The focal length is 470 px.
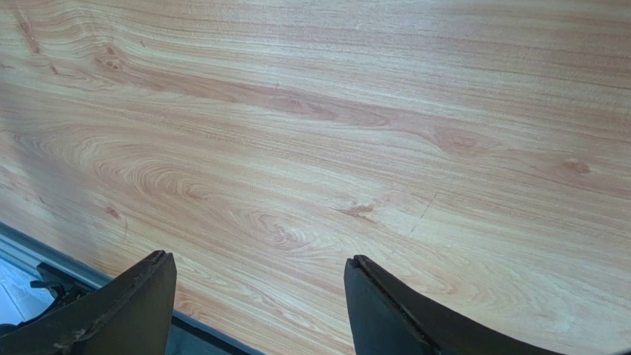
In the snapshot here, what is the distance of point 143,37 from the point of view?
11.21 inches

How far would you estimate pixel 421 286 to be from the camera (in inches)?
11.31

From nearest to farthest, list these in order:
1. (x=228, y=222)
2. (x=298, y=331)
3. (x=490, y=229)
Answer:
1. (x=490, y=229)
2. (x=228, y=222)
3. (x=298, y=331)

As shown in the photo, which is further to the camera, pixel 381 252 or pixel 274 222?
pixel 274 222

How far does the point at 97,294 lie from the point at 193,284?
341mm

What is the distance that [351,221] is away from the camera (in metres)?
0.286

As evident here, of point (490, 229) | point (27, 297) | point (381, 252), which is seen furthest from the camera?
point (27, 297)

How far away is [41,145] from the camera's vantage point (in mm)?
425

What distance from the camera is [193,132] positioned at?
0.310m

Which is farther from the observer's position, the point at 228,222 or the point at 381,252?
the point at 228,222

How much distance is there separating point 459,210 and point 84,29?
0.265m

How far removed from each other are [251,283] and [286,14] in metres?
0.223

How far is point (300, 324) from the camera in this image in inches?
14.74

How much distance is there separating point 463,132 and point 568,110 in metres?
0.041

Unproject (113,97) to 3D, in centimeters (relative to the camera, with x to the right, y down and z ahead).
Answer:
(-14.8, -5.8, 33.1)

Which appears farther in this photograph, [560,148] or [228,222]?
[228,222]

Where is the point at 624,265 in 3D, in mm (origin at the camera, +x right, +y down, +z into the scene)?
(136, 40, 221)

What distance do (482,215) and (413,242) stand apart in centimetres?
4.4

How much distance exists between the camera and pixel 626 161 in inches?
7.80

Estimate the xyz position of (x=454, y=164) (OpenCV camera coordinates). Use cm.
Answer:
(6.5, -0.6, 23.3)

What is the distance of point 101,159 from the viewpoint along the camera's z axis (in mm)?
386

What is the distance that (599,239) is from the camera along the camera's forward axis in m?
0.221

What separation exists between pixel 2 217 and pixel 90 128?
34.2 centimetres
